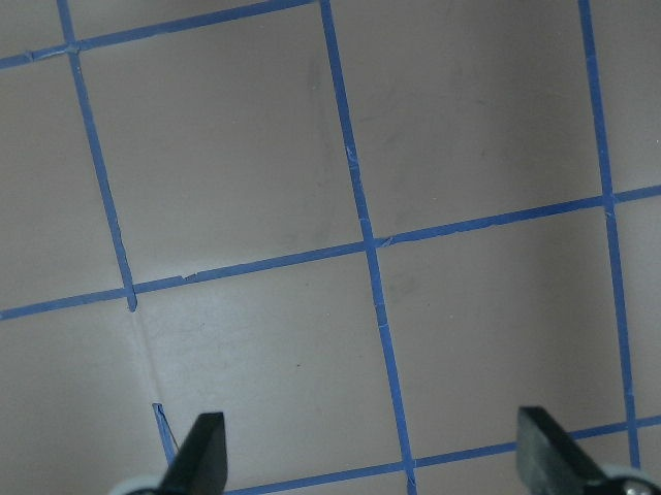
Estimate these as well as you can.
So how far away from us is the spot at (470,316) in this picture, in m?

About 0.490 m

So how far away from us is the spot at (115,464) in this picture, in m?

About 0.514 m

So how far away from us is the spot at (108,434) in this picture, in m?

About 0.509 m

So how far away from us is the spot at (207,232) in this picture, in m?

About 0.479 m

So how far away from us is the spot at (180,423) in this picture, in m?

About 0.507 m

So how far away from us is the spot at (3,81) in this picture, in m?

About 0.459 m

